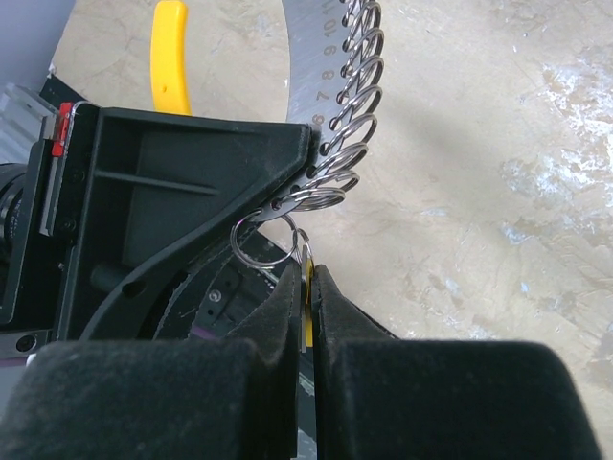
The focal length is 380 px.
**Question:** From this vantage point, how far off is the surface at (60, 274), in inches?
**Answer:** Approx. 5.6in

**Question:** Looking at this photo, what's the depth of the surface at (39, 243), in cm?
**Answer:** Approx. 13.7cm

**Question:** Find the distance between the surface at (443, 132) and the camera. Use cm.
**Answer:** Approx. 34.0cm

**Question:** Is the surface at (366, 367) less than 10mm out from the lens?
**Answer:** No

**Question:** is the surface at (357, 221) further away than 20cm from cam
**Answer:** Yes

